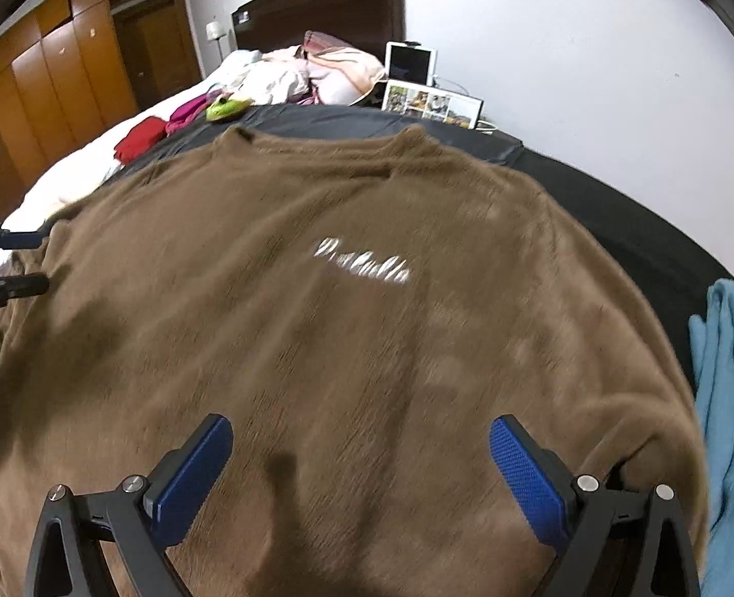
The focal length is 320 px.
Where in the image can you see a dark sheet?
(628, 231)

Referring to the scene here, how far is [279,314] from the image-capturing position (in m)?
0.168

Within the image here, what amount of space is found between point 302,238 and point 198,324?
0.087 m

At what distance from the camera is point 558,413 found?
0.404 ft

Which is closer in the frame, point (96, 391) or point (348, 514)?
point (348, 514)

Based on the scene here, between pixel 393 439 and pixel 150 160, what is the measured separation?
1.735 ft

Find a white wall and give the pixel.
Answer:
(587, 67)

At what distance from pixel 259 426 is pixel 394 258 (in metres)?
0.120

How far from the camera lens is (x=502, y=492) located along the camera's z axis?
0.105 metres

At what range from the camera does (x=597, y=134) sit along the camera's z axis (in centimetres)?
57.7

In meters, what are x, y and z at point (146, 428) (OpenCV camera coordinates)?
(-0.117, 0.066, 0.127)

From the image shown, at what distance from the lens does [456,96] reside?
624 mm

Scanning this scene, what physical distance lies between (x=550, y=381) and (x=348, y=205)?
0.177 m

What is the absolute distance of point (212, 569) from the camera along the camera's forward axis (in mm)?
85

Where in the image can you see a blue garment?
[730,375]

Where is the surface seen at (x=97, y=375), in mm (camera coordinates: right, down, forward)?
(-177, 46, 147)

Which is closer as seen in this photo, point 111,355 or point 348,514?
point 348,514

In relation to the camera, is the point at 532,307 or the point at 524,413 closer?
the point at 524,413

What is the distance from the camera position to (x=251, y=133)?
0.318 m

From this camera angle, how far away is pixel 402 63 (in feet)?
2.469
